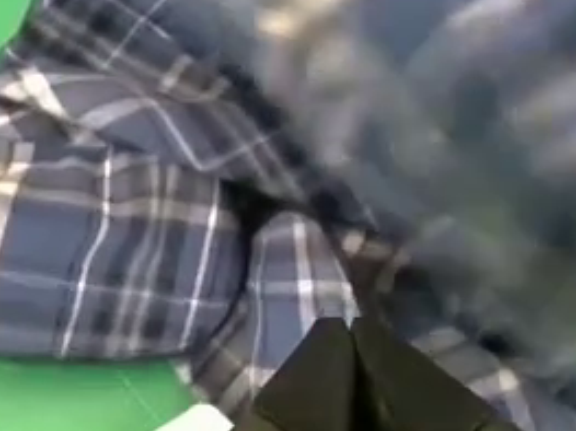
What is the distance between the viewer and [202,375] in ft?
0.73

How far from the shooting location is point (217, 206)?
0.20 m

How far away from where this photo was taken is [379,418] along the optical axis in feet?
0.26

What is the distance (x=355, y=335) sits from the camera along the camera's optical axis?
9.8 cm

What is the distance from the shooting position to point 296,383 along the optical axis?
80mm

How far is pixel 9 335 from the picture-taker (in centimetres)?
18.4

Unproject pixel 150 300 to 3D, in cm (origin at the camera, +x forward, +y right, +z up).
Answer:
(19.7, -3.9, -2.4)

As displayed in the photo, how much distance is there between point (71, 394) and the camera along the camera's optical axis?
22.9cm

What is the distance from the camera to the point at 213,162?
0.658 feet

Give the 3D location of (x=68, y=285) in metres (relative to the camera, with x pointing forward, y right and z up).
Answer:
(0.188, -0.059, -0.019)

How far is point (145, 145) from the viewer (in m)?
0.20
